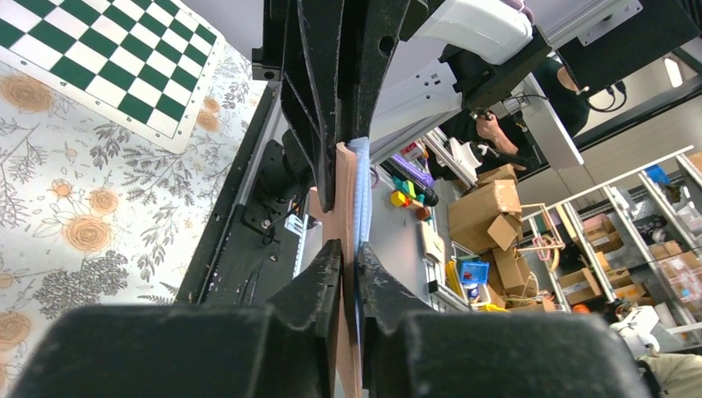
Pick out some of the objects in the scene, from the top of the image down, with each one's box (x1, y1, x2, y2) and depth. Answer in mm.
1. green white checkered board: [0, 0, 224, 153], 522 mm
2. metal shelving rack: [545, 146, 702, 344], 3468 mm
3. blue plastic bin: [645, 165, 671, 185], 3660 mm
4. cardboard box: [448, 180, 521, 253], 3179 mm
5. yellow toy block: [390, 191, 410, 207], 906 mm
6. cardboard box: [587, 231, 623, 253], 3686 mm
7. cardboard box: [649, 240, 683, 260], 3207 mm
8. cardboard box: [493, 249, 536, 297], 3377 mm
9. blue plastic bin: [459, 260, 489, 284], 2922 mm
10. cardboard box: [558, 269, 602, 305], 3549 mm
11. cardboard box: [606, 269, 633, 289], 3459 mm
12. cardboard box: [614, 284, 646, 303], 3319 mm

